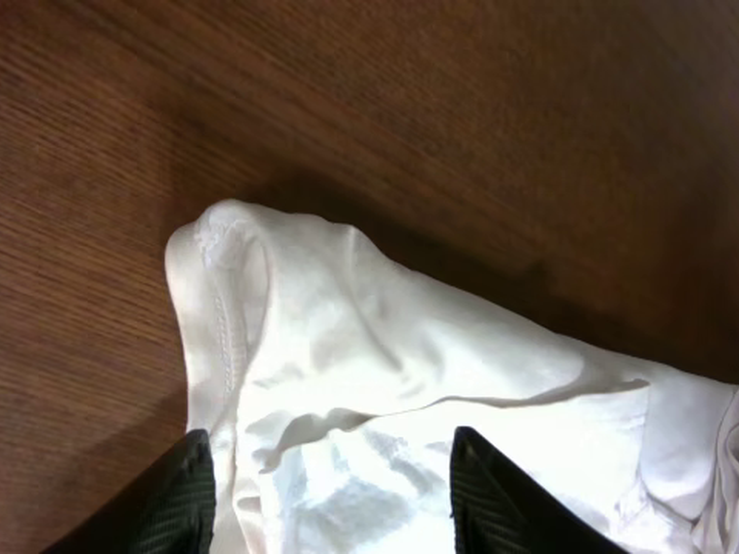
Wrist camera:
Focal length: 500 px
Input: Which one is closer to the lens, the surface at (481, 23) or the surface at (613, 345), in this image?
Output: surface at (481, 23)
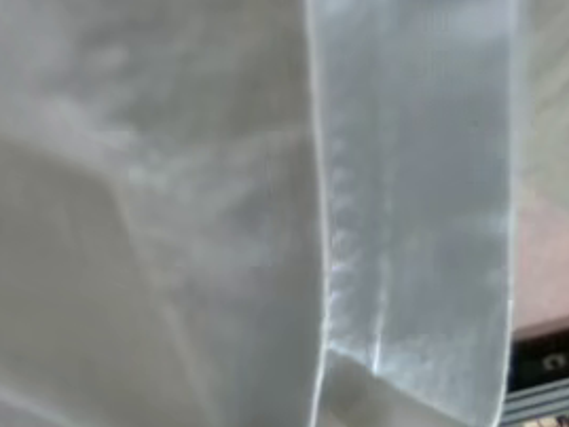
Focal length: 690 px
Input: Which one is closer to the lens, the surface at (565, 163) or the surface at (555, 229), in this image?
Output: surface at (565, 163)
